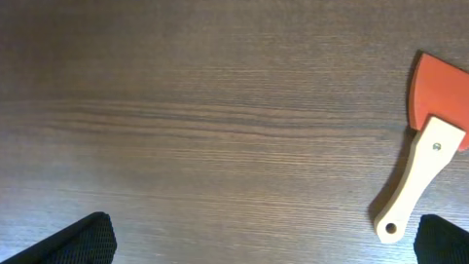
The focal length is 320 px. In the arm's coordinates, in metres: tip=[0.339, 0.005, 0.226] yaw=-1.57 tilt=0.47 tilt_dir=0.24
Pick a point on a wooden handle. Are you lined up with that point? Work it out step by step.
Wooden handle: at (436, 142)
Going straight down, the gripper lands at: (290, 152)
Gap right in the picture ≈ 0.138 m
Gap up in the picture ≈ 0.013 m
Picture right, in the arm's axes = (cos(yaw), sin(yaw)) = (cos(-1.57), sin(-1.57)) = (0.001, -1.000)
Picture up, in the arm's axes = (-sin(yaw), cos(yaw)) = (1.000, 0.001)
Move = gap right × picture right + gap up × picture up = 0.138 × (0.001, -1.000) + 0.013 × (1.000, 0.001) = (0.013, -0.138) m
Target = tip + move = (0.339, 0.005) + (0.013, -0.138) = (0.352, -0.133) m
Distance to move = √(0.013² + (-0.138)²) = 0.139 m
Lined up (within 0.02 m)? 0.139 ≥ 0.02, so no
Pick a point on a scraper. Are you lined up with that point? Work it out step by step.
Scraper: at (460, 107)
Going straight down, the gripper lands at: (290, 152)
Gap right in the picture ≈ 0.162 m
Gap up in the picture ≈ 0.046 m
Picture right, in the arm's axes = (cos(yaw), sin(yaw)) = (cos(-1.57), sin(-1.57)) = (0.001, -1.000)
Picture up, in the arm's axes = (-sin(yaw), cos(yaw)) = (1.000, 0.001)
Move = gap right × picture right + gap up × picture up = 0.162 × (0.001, -1.000) + 0.046 × (1.000, 0.001) = (0.046, -0.162) m
Target = tip + move = (0.339, 0.005) + (0.046, -0.162) = (0.385, -0.157) m
Distance to move = √(0.046² + (-0.162)²) = 0.168 m
Lined up (within 0.02 m)? 0.168 ≥ 0.02, so no
